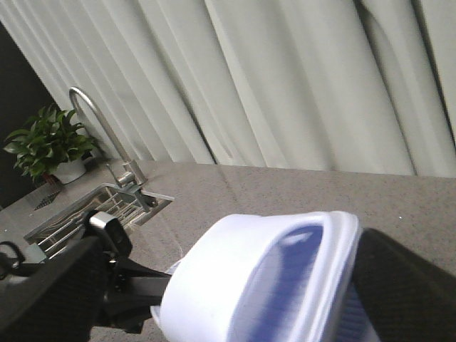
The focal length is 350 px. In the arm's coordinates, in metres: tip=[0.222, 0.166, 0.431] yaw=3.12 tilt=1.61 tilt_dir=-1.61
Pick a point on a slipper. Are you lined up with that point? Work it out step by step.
Slipper: pixel (214, 298)
Spot straight below the gripper: (257, 308)
Gap right in the picture ≈ -0.016 m
Gap up in the picture ≈ 0.013 m
Picture right, in the arm's axes = (cos(yaw), sin(yaw)) = (cos(3.12), sin(3.12)) = (-1.000, 0.022)
Picture up, in the arm's axes = (-sin(yaw), cos(yaw)) = (-0.022, -1.000)
Move = gap right × picture right + gap up × picture up = -0.016 × (-1.000, 0.022) + 0.013 × (-0.022, -1.000) = (0.016, -0.013) m
Target = tip + move = (0.222, 0.166) + (0.016, -0.013) = (0.238, 0.153) m
Distance to move = √(0.016² + (-0.013)²) = 0.021 m
Lined up (within 0.02 m)? 0.021 ≥ 0.02, so no
